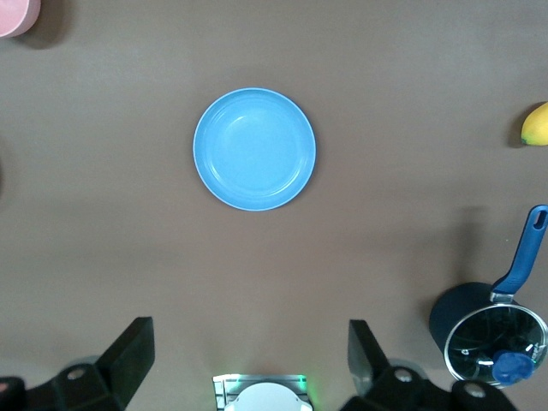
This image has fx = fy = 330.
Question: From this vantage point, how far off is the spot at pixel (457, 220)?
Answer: 582 mm

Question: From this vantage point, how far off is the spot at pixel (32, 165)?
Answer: 580 mm

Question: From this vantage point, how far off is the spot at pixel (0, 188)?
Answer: 594 mm

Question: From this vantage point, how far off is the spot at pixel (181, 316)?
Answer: 654 mm

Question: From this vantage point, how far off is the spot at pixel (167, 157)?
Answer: 569 mm

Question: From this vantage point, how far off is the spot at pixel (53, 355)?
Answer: 691 mm

